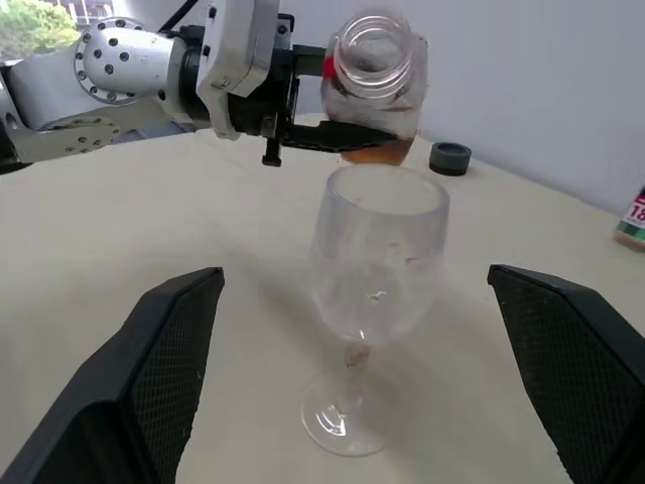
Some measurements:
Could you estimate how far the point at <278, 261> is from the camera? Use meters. It's 0.419 meters away.
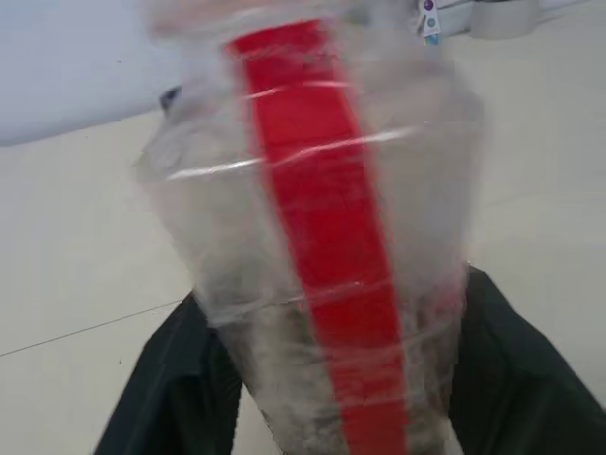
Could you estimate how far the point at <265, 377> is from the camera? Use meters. It's 0.066 meters away.
